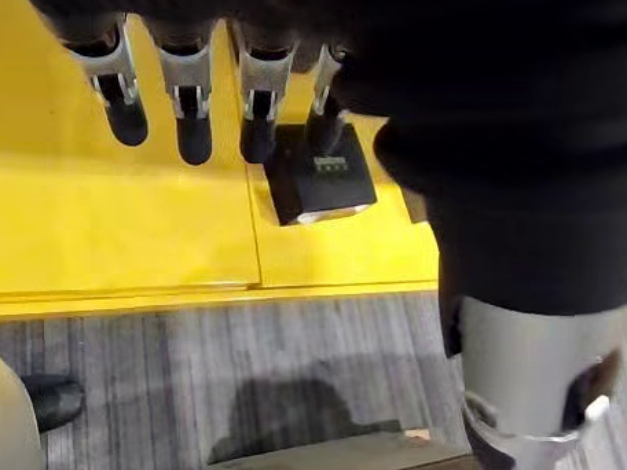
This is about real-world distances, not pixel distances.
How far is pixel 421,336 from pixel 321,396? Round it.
24 cm or so.
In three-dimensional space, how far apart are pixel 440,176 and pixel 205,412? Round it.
That's roughly 59 cm.
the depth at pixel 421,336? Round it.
Its depth is about 79 cm.
